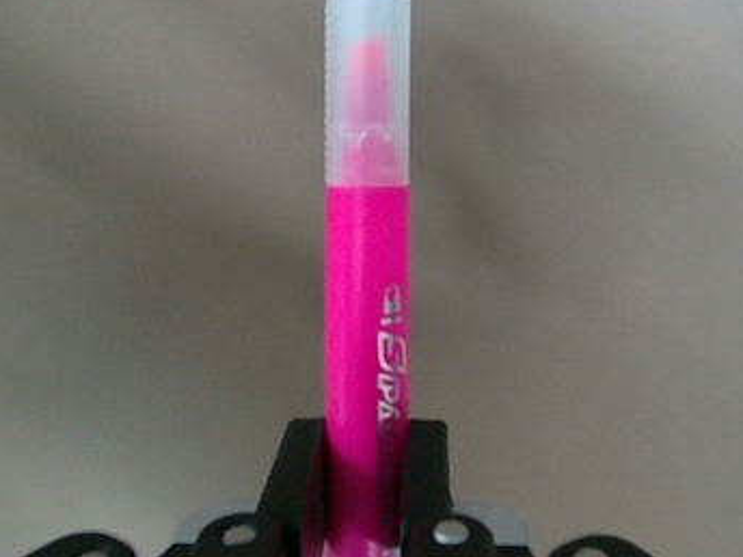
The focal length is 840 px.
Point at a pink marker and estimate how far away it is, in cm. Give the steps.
Location: (366, 340)
Opposite edges: (325, 323), (409, 323)
Apparent size = 409 - 325 = 84 px
True size ~ 1.5 cm
Distance from the camera = focal length * true size / apparent size = 840 * 1.5 / 84 = 15.0 cm
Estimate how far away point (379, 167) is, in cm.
15.2
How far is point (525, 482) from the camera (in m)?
0.324
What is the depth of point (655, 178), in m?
0.283
